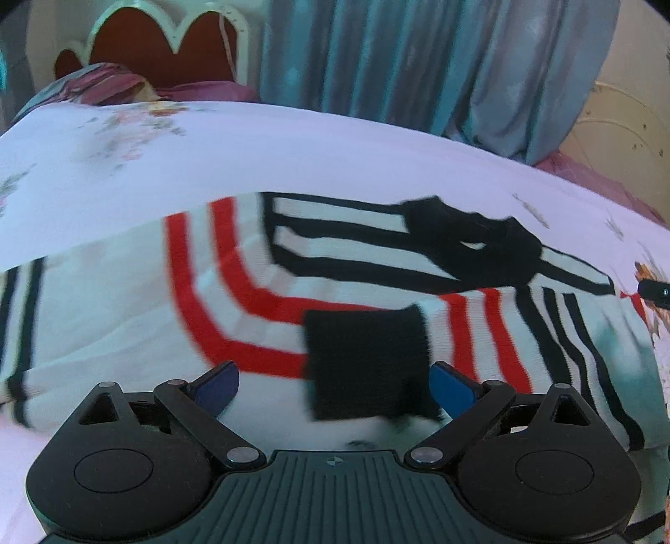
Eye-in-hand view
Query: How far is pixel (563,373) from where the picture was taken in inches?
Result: 6.6
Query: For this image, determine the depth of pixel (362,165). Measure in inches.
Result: 12.1
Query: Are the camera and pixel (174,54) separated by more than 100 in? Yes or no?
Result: No
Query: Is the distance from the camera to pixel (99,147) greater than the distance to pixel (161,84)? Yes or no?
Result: No
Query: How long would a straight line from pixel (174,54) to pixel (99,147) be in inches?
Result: 50.2
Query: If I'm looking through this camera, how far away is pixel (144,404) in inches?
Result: 3.1
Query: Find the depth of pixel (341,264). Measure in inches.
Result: 8.5
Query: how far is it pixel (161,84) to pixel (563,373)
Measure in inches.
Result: 69.6
